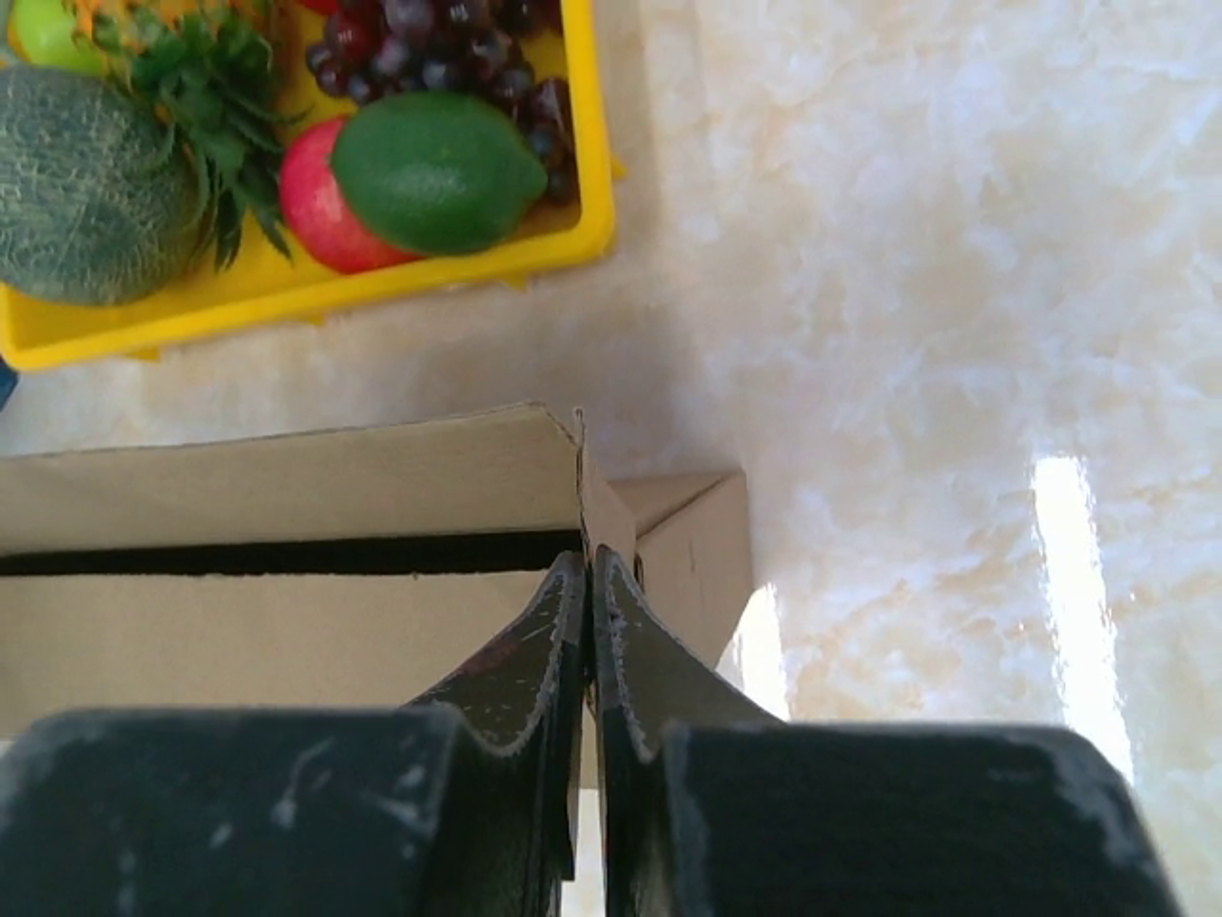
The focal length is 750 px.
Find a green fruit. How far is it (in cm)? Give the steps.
Pixel: (434, 170)
Opposite edges: (370, 106), (503, 238)
Span in pixels = sqrt((503 - 370)**2 + (238 - 106)**2) = 187 px
Actual span ~ 7.1 cm
Distance from the camera = focal length * actual span / span in pixels = 750 * 7.1 / 187 = 28.5 cm
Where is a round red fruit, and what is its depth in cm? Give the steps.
Pixel: (319, 218)
Opposite edges: (299, 136), (368, 270)
Span in pixels = sqrt((368 - 299)**2 + (270 - 136)**2) = 151 px
Actual span ~ 6.6 cm
Distance from the camera = focal length * actual span / span in pixels = 750 * 6.6 / 151 = 32.8 cm
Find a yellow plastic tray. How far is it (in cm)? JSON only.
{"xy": [35, 319], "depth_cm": 43.3}
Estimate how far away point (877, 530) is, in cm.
33.9
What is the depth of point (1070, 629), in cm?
31.5
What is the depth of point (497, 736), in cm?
6.5
